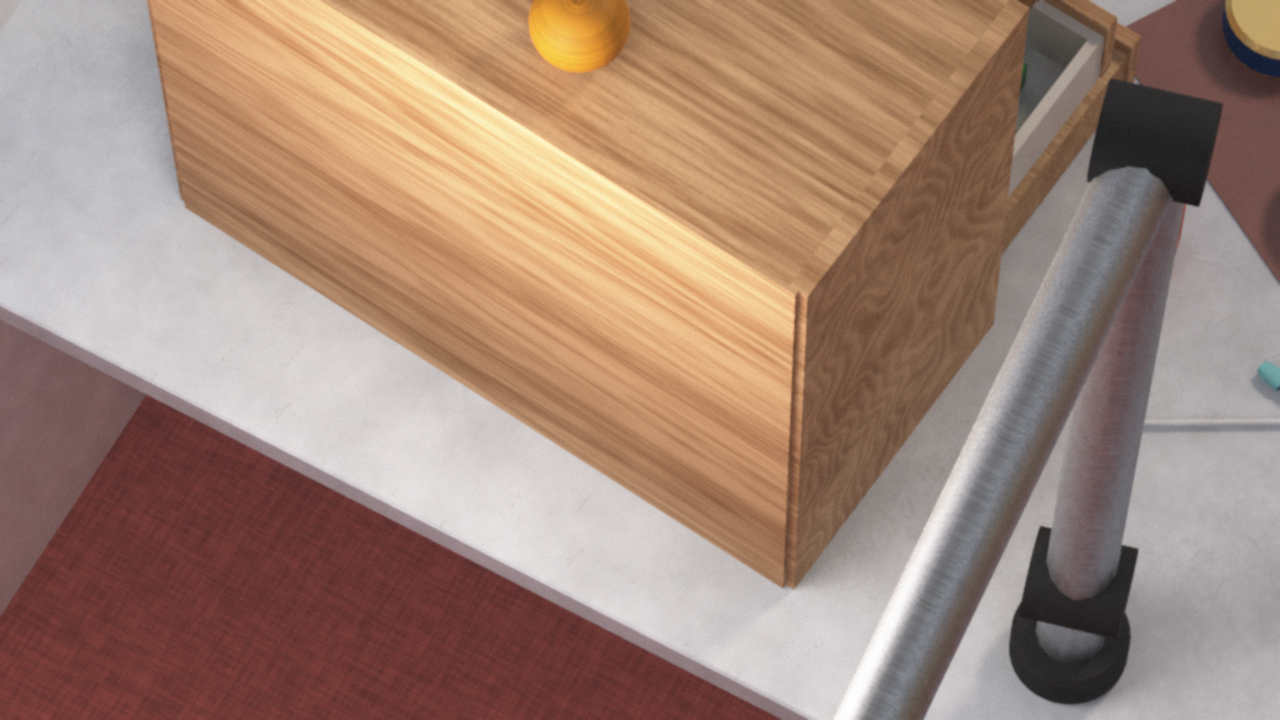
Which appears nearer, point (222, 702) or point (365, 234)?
point (365, 234)

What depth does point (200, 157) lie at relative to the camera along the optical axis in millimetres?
3874

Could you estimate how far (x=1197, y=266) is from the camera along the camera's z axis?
3.944 m

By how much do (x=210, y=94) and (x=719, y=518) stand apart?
0.440 metres

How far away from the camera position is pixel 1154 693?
3.806m

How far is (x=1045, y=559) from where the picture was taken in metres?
3.691

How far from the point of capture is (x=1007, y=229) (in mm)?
3907

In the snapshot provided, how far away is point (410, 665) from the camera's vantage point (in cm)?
462.0

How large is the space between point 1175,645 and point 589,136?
0.606 metres

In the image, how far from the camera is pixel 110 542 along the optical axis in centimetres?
466.9

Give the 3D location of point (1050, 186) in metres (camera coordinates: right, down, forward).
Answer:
(0.283, -0.120, 3.949)

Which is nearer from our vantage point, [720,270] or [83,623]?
[720,270]

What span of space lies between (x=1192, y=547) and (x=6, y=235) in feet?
2.772

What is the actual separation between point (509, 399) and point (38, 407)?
0.721 m

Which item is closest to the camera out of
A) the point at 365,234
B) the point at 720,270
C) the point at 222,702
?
the point at 720,270

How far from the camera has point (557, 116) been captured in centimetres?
349.7

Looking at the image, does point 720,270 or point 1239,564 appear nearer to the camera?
point 720,270

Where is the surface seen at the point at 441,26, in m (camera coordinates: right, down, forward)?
(-0.122, -0.205, 3.524)

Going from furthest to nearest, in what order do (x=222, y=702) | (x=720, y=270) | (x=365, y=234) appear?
(x=222, y=702) → (x=365, y=234) → (x=720, y=270)

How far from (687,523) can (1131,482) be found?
39.2 centimetres

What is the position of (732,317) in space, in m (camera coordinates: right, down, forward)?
(0.057, -0.026, 3.528)

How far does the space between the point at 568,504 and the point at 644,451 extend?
0.312 feet

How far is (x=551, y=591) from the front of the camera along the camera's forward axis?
385.1 cm
